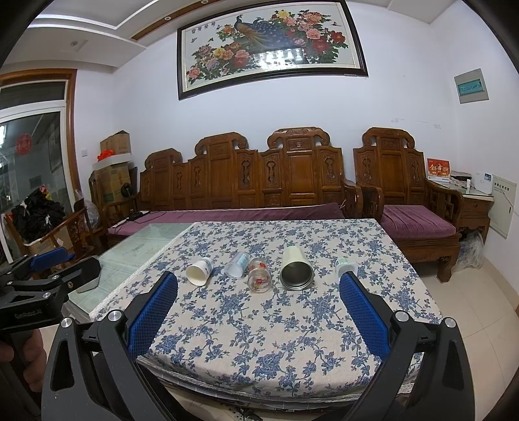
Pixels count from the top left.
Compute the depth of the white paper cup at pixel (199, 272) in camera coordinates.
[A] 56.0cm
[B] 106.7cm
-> [A]
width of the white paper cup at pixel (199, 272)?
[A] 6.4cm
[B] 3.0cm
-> [A]
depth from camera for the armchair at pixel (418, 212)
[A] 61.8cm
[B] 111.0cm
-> [B]
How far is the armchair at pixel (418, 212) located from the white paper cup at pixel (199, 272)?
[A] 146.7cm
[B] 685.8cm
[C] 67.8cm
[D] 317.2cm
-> [A]
